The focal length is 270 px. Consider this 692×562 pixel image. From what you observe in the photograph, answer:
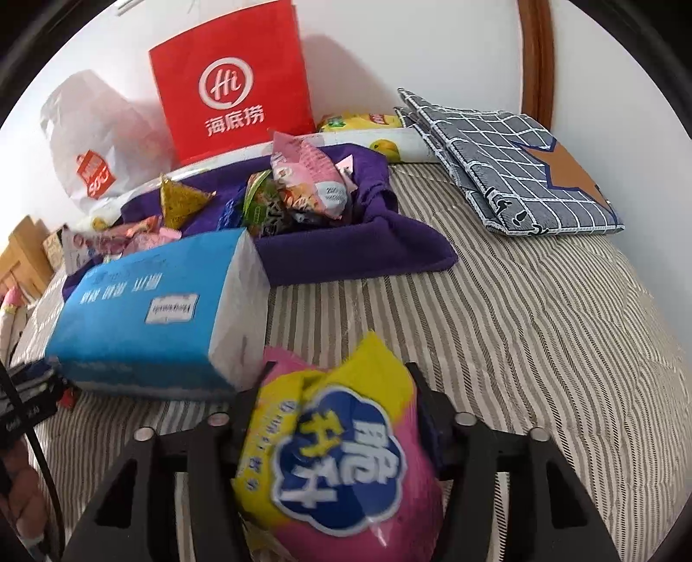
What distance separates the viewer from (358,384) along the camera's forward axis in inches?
3.44

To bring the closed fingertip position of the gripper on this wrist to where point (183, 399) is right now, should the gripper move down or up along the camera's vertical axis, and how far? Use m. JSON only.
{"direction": "down", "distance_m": 0.019}

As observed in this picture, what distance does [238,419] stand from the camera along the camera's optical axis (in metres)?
0.079

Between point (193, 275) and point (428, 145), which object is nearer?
point (193, 275)

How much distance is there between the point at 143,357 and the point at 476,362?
16.4 centimetres

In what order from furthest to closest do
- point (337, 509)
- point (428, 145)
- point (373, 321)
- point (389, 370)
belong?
point (428, 145) > point (373, 321) > point (389, 370) > point (337, 509)

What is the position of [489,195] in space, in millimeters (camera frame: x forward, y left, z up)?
(197, -132, 94)

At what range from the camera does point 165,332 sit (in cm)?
9.1

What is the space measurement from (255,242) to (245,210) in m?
0.045

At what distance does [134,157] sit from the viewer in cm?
28.9

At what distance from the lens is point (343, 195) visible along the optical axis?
17.8cm

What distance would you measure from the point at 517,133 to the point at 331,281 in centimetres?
40.3

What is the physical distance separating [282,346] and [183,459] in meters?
0.092

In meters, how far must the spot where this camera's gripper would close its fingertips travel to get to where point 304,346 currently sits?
0.032

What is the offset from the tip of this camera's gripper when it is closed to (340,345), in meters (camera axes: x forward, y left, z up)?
(0.019, 0.002, 0.012)

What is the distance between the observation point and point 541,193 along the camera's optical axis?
209 mm

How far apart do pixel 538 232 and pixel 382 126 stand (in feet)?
0.961

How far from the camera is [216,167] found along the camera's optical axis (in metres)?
0.299

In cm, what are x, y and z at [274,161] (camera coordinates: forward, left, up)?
(18.5, 5.3, 11.1)

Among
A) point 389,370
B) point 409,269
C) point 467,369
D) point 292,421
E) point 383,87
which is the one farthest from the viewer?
point 383,87

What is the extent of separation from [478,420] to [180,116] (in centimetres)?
48.3

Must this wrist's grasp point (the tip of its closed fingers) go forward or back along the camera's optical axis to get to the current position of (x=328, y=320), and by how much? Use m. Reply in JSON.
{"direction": "forward", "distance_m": 0.032}

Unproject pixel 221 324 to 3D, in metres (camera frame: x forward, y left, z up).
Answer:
(0.099, 0.048, -0.009)

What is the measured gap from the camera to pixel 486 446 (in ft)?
0.206

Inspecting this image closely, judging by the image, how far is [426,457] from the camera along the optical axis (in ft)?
0.233

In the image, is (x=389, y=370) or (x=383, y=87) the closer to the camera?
(x=389, y=370)

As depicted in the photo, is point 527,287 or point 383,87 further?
point 383,87
